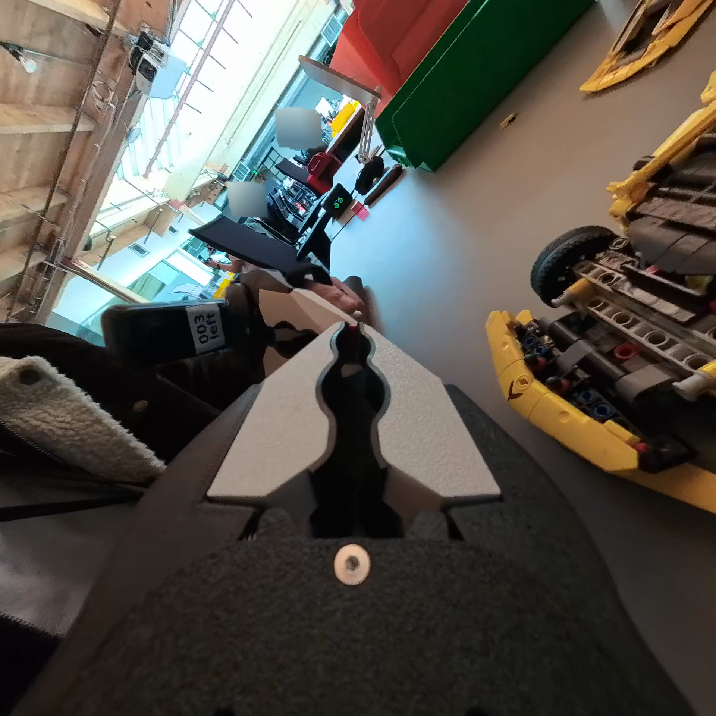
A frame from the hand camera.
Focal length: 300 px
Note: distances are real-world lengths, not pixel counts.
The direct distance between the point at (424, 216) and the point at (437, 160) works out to 133 millimeters.
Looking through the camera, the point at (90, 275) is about 4854 millimeters away.
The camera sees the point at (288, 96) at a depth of 4960 millimeters.
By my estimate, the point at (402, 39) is 799 millimeters from the camera.
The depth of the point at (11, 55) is 2965 millimeters.
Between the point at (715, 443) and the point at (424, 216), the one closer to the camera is the point at (715, 443).
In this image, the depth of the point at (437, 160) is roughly 471 millimeters.
